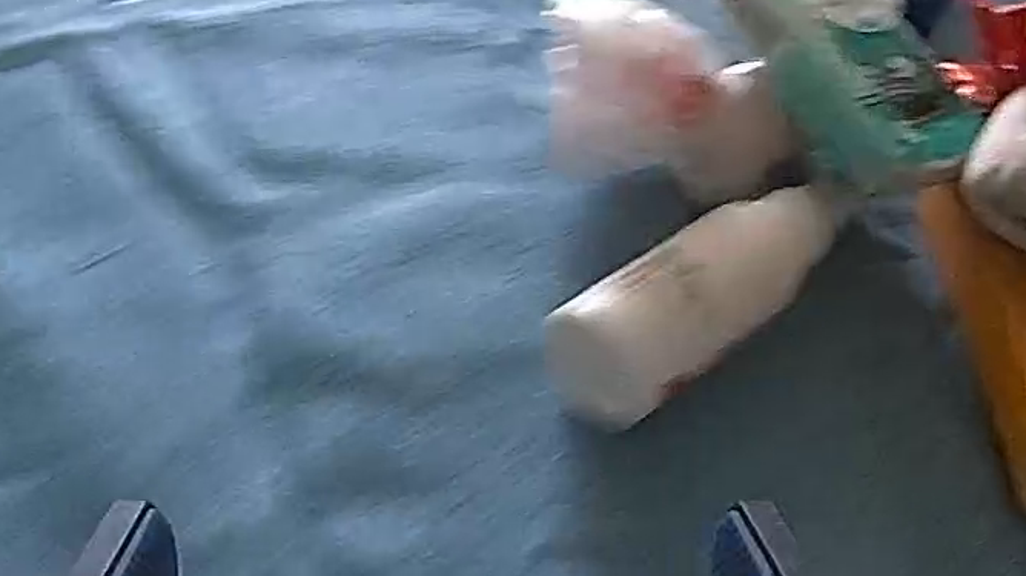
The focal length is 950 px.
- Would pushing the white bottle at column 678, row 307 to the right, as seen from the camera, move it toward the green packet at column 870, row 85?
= yes
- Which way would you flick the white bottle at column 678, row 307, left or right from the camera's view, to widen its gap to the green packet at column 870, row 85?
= left
